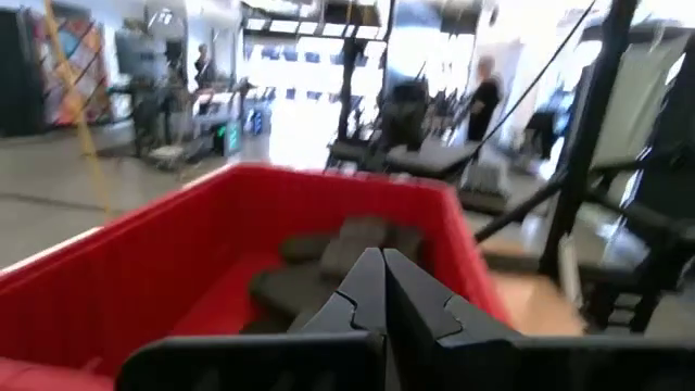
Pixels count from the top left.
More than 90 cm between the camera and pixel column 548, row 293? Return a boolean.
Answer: false
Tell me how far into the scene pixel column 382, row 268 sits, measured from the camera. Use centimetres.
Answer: 8.8 cm
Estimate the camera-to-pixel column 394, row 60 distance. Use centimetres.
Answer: 112.9 cm
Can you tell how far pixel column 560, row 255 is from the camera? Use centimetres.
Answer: 75.5 cm
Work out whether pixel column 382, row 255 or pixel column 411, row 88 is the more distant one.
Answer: pixel column 411, row 88
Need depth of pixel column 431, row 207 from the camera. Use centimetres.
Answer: 67.3 cm
